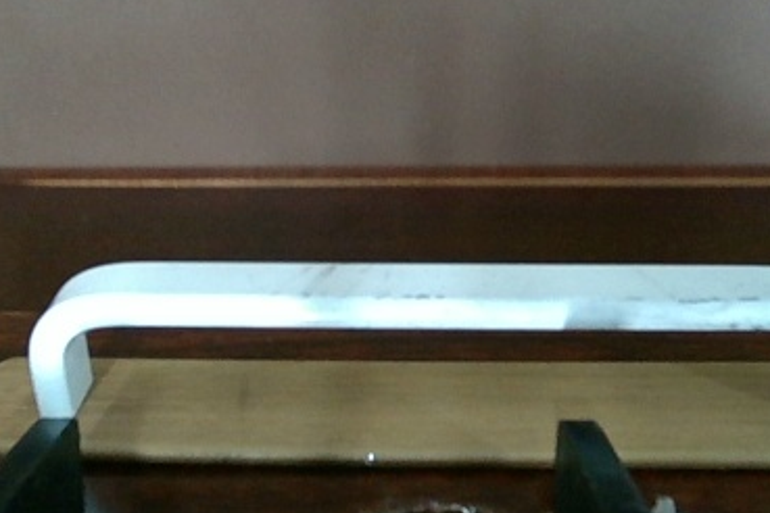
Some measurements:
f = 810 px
Before approaching the white U-shaped bar handle, how far must I move horizontally and vertically to be lined up? Answer in a sentence. Answer: Move 3.2 cm left and 3.7 cm up.
